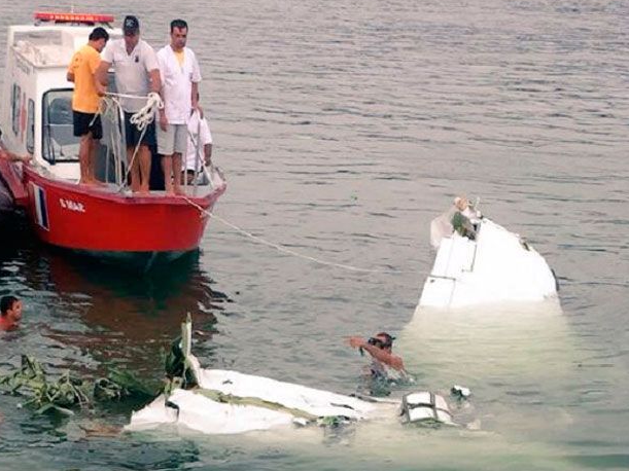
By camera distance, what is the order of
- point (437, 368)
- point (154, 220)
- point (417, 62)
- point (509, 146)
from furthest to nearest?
point (417, 62), point (509, 146), point (154, 220), point (437, 368)

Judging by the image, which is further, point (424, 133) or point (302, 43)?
point (302, 43)

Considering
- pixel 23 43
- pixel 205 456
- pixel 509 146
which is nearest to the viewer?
pixel 205 456

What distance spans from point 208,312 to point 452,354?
3524 mm

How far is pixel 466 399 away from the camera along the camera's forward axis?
1465 centimetres

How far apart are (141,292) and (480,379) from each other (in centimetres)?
520

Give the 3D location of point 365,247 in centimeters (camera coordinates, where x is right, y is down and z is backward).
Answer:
(76, 18, -2129)

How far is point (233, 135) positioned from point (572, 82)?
1259 centimetres

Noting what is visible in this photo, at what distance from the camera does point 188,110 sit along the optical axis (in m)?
18.3

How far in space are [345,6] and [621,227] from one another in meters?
33.6

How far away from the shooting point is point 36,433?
44.4 ft

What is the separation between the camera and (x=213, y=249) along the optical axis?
2091cm

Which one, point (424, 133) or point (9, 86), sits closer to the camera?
point (9, 86)

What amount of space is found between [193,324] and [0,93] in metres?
15.6

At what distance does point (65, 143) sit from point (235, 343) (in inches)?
194

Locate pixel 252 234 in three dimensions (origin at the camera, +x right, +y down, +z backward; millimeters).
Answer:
(-939, -8, -21850)

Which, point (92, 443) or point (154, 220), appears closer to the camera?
point (92, 443)

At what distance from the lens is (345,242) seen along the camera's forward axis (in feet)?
70.7

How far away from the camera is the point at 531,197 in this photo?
24815mm

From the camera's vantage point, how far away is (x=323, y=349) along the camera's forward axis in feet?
54.5

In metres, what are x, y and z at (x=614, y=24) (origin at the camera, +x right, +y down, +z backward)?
(10.94, -7.72, -52.67)

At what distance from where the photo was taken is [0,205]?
19796 millimetres

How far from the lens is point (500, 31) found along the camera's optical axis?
49.3 metres
